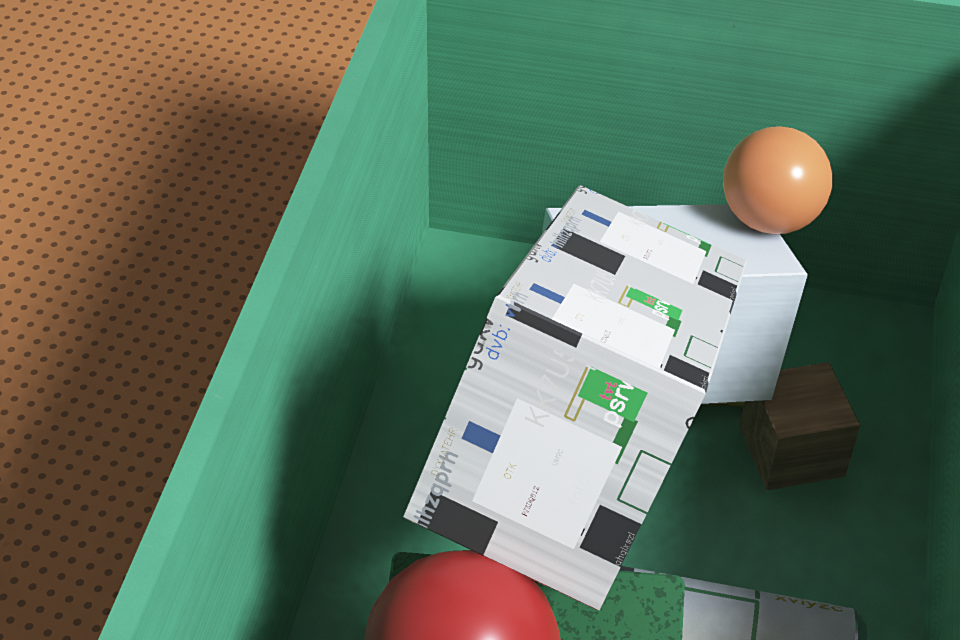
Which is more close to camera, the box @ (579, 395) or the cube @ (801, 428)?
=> the box
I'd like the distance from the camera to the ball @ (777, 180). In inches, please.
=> 24.8in
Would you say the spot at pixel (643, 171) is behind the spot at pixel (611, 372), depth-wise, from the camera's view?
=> yes
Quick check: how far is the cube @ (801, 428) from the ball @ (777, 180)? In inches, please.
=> 4.2in
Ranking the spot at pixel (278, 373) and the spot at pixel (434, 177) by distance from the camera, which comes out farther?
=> the spot at pixel (434, 177)
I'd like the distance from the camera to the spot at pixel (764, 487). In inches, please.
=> 27.2in
